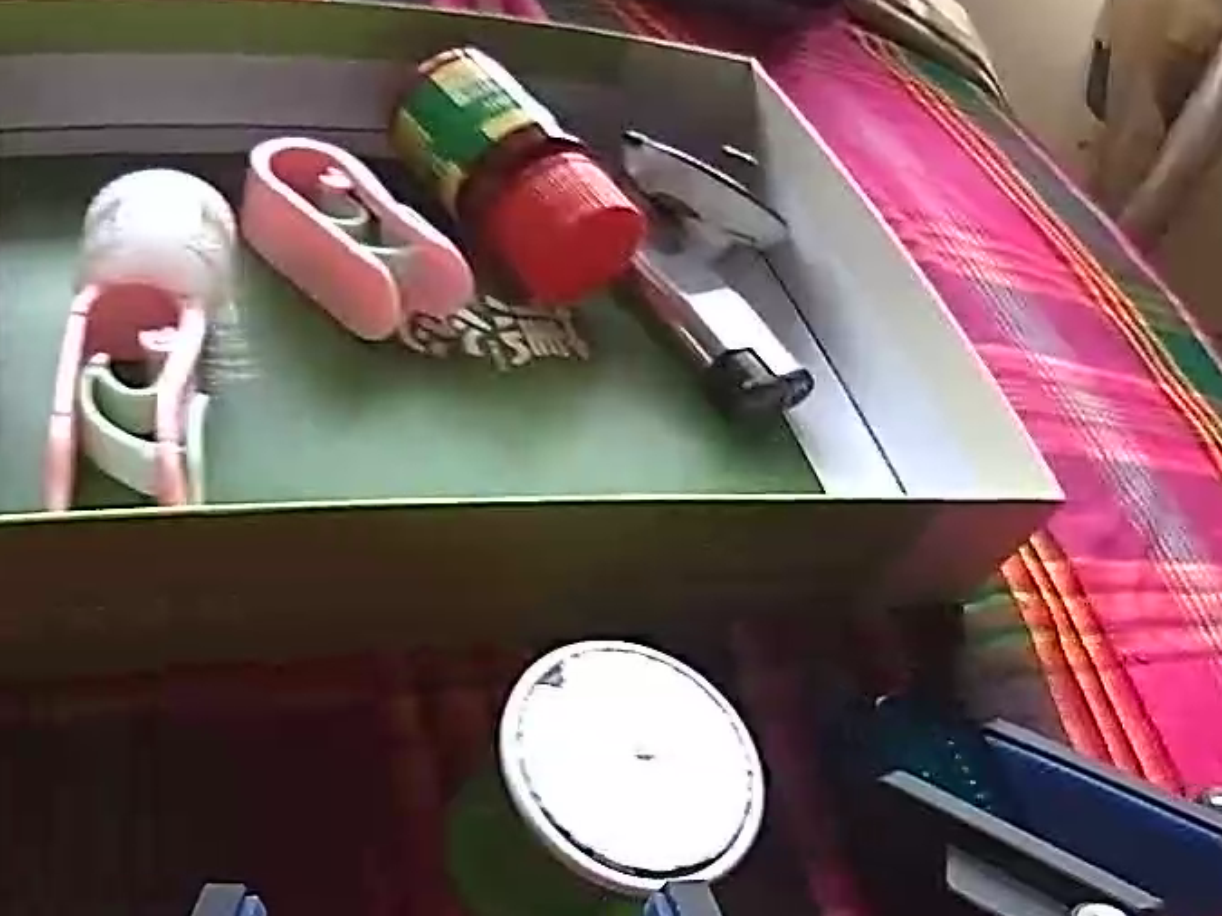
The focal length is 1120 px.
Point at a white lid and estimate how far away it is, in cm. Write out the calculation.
Pixel: (632, 766)
Edges: (530, 667), (730, 867)
Apparent span = sqrt((730 - 530)**2 + (867 - 667)**2) = 283 px
Real span ~ 3.4 cm
Depth = focal length * real span / apparent span = 1120 * 3.4 / 283 = 13.5 cm
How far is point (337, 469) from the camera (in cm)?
18.4
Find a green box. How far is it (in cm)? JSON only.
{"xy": [542, 464], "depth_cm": 19.8}
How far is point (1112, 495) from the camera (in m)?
0.26
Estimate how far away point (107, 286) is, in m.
0.17
